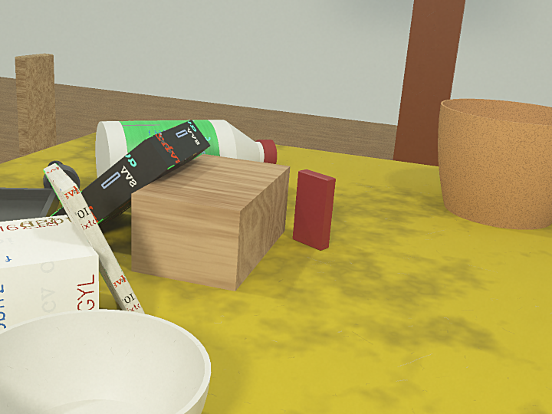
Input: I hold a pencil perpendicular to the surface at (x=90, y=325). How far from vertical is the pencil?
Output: 80 degrees
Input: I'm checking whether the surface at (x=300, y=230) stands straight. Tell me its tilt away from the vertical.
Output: 0 degrees
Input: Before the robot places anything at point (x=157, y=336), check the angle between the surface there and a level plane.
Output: 80 degrees
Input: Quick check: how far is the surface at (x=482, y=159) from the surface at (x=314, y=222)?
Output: 172 millimeters
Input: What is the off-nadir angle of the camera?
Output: 72 degrees
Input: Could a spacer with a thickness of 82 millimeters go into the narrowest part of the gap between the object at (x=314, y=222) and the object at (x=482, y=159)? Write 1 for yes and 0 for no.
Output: 1
